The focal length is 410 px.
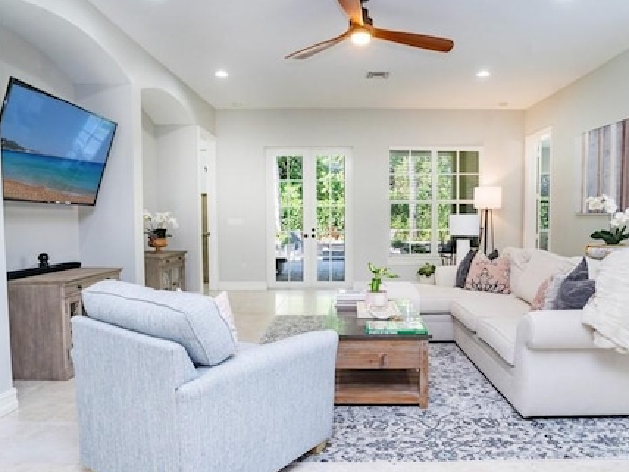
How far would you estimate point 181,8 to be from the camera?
334 cm

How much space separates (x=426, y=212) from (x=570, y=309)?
4.32 meters

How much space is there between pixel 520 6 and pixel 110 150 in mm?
3722

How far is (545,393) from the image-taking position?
218cm

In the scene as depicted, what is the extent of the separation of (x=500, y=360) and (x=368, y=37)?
2342 mm

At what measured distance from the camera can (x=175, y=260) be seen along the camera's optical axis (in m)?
5.19

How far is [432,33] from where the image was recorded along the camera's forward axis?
3655 millimetres

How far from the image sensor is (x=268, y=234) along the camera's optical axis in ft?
21.6

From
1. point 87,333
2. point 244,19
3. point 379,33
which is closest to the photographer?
point 87,333

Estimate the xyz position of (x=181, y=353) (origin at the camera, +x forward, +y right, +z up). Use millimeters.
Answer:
(1466, -454, -409)

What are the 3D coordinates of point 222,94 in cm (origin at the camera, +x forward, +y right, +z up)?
(568, -122, 191)

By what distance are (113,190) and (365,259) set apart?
3.75 meters

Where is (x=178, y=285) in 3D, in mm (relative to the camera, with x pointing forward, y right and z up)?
(5286, -1673, -627)

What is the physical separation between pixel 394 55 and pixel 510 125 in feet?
10.2

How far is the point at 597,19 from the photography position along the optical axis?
3.30 meters

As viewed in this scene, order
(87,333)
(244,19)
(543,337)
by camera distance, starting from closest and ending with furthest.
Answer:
(87,333)
(543,337)
(244,19)

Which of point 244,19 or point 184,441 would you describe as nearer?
point 184,441

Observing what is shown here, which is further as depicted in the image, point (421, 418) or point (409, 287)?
point (409, 287)

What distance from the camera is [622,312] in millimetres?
1977

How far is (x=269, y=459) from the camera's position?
1.74 m

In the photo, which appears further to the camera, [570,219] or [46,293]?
[570,219]

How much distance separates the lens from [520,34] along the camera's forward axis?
361 centimetres

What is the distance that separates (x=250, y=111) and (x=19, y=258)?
394 cm
